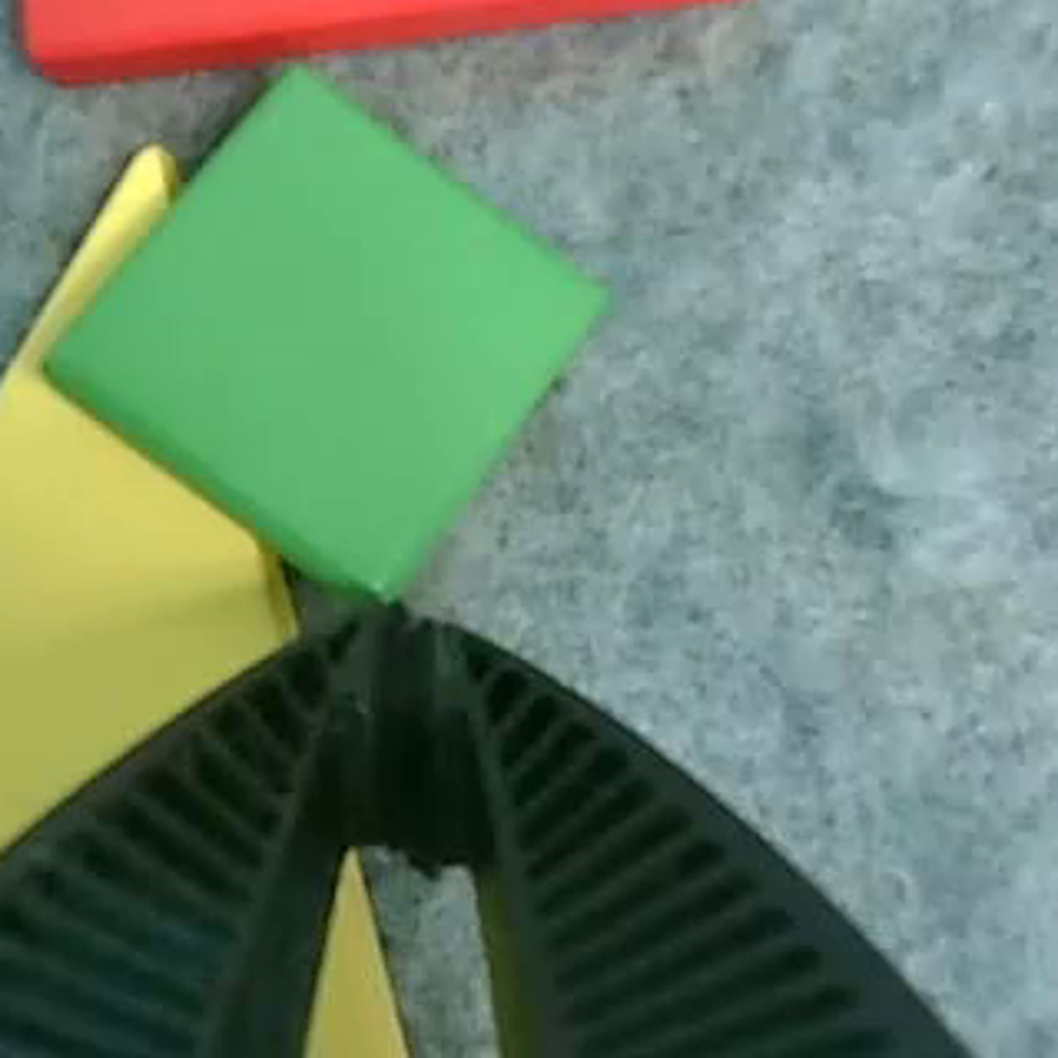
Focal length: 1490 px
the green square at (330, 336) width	0.035 metres
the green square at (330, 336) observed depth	0.128 metres
